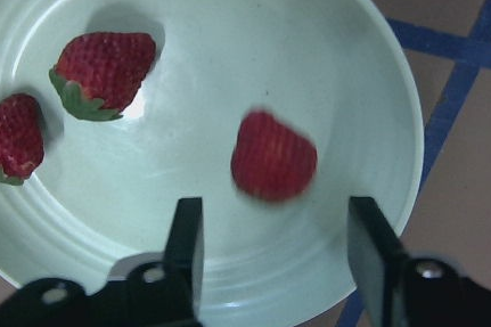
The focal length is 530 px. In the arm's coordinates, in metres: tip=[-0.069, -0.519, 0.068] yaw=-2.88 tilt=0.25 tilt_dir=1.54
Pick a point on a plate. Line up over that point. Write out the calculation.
Plate: at (256, 22)
Where the gripper would land: (281, 128)
Error right in the image ≈ -0.010 m
Error up in the image ≈ 0.044 m
Image right, in the arm's axes = (cos(yaw), sin(yaw)) = (cos(-2.88), sin(-2.88)) = (-0.966, -0.259)
Image up, in the arm's axes = (-sin(yaw), cos(yaw)) = (0.259, -0.966)
Move = error right * image right + error up * image up = -0.010 * (-0.966, -0.259) + 0.044 * (0.259, -0.966) = (0.021, -0.040) m
Goal = tip + move = (-0.069, -0.519) + (0.021, -0.040) = (-0.048, -0.559) m
Distance to move = sqrt(0.021^2 + (-0.040)^2) = 0.045 m
Lined up before moving (within 0.02 m)? 0.045 >= 0.02, so no
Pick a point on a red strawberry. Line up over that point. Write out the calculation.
Red strawberry: at (273, 158)
Where the gripper would land: (281, 128)
Error right in the image ≈ -0.003 m
Error up in the image ≈ -0.011 m
Image right, in the arm's axes = (cos(yaw), sin(yaw)) = (cos(-2.88), sin(-2.88)) = (-0.966, -0.259)
Image up, in the arm's axes = (-sin(yaw), cos(yaw)) = (0.259, -0.966)
Move = error right * image right + error up * image up = -0.003 * (-0.966, -0.259) + (-0.011) * (0.259, -0.966) = (0.000, 0.011) m
Goal = tip + move = (-0.069, -0.519) + (0.000, 0.011) = (-0.069, -0.508) m
Distance to move = sqrt(0.000^2 + 0.011^2) = 0.011 m
Lined up before moving (within 0.02 m)? 0.011 < 0.02, so yes
